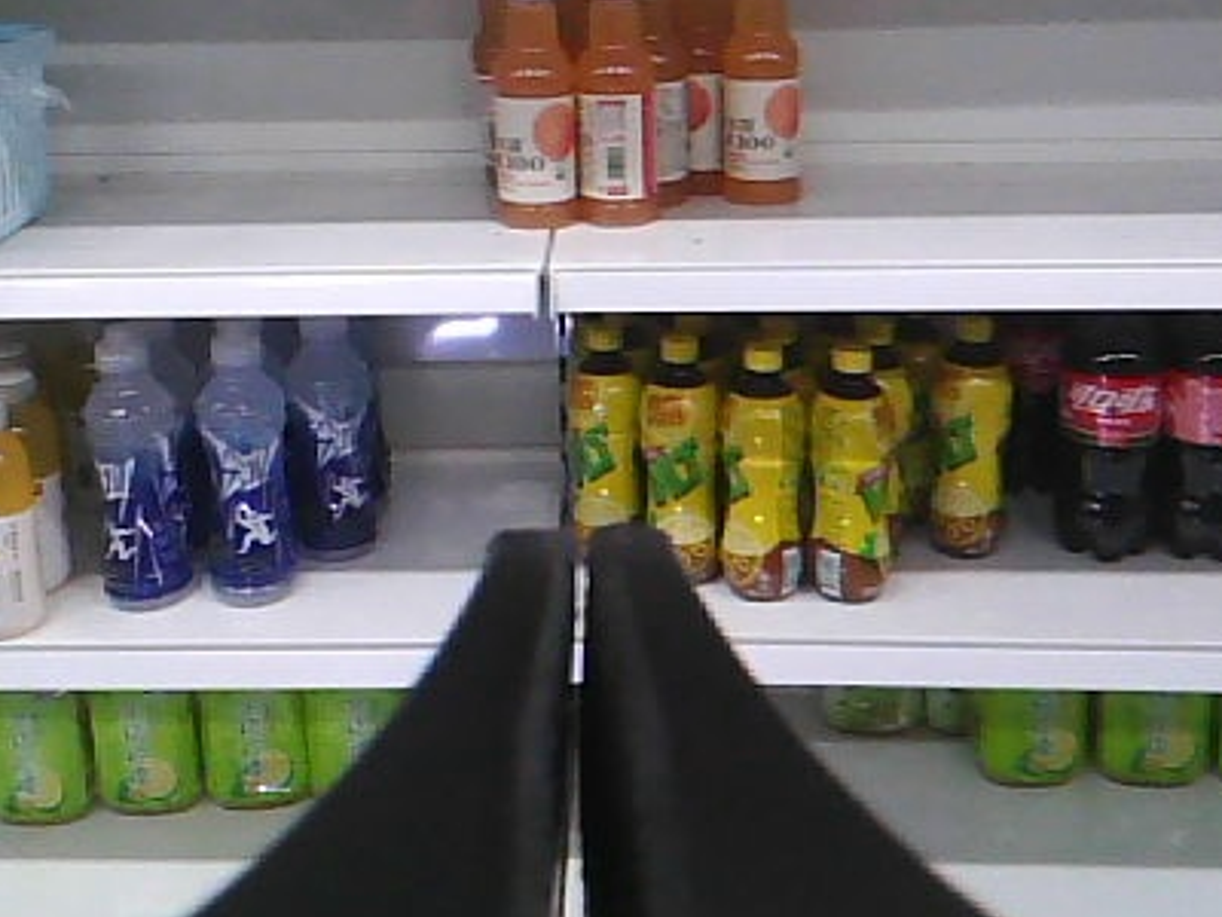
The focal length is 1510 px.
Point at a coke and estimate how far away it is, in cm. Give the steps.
Position in the image: (1110, 383)
Edge pixels: (1061, 433), (1156, 439)
Size in the image = sqrt((1156 - 1061)**2 + (439 - 433)**2) = 95 px
Physical size ~ 6.2 cm
Depth = focal length * physical size / size in the image = 1510 * 6.2 / 95 = 98.5 cm
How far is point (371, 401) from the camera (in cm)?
128.3
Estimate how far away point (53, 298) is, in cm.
108.7
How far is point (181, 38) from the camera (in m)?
1.389
